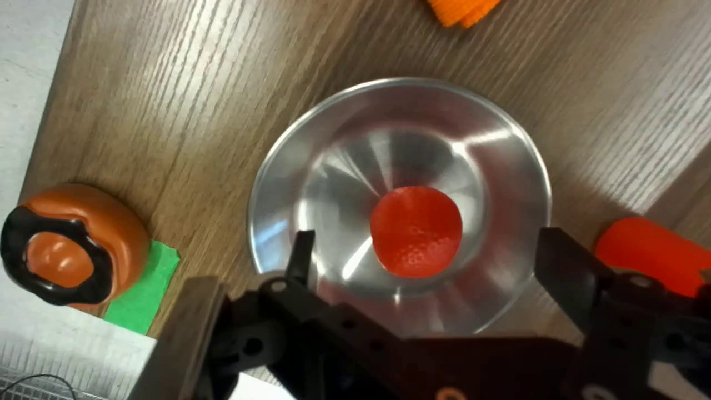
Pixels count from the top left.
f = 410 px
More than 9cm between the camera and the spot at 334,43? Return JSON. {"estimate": true}
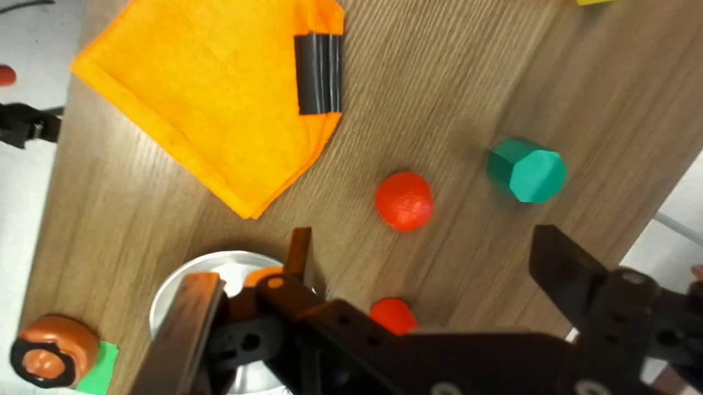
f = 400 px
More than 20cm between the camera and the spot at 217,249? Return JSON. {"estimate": true}
